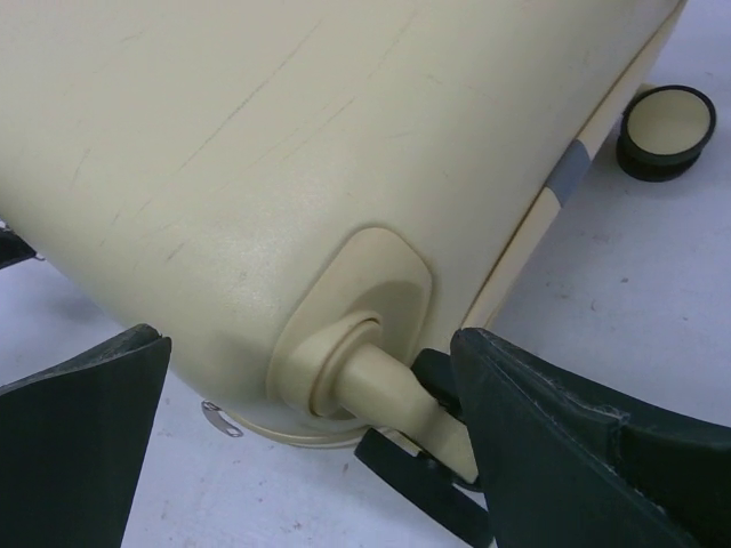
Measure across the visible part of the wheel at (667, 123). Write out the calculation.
Real size ~ 6.7 cm
Edge pixels: (649, 180), (680, 86)
Size in pixels = sqrt((680 - 649)**2 + (180 - 86)**2) = 99 px
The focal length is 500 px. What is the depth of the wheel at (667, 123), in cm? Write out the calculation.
Distance from the camera = focal length * real size / size in pixels = 500 * 6.7 / 99 = 33.8 cm
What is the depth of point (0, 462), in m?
0.072
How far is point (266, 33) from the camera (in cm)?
22.1
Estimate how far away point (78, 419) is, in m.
0.095
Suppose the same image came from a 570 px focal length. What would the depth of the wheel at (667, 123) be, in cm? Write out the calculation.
Distance from the camera = focal length * real size / size in pixels = 570 * 6.7 / 99 = 38.6 cm
